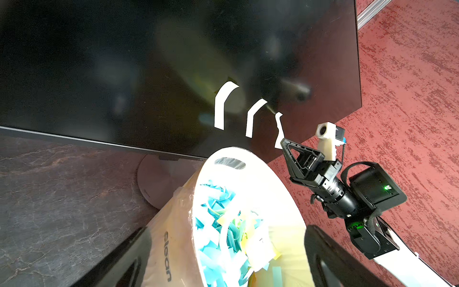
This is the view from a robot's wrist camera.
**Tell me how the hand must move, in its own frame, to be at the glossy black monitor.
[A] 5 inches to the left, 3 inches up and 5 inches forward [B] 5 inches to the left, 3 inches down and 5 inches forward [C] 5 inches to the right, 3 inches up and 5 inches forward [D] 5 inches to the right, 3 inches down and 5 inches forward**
[A] 5 inches to the left, 3 inches up and 5 inches forward

